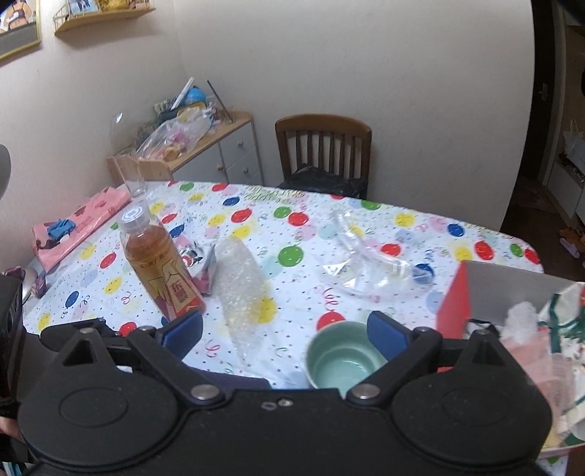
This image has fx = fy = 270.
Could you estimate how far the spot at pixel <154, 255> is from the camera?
Approx. 29.3 cm.
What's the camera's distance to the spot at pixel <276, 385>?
Approx. 29.6 cm.
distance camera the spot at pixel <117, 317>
Approx. 39.5 cm.
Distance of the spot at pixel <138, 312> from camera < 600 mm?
Yes.
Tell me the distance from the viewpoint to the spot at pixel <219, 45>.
Approx. 97.7 cm.
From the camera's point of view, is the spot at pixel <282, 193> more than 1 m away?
No.
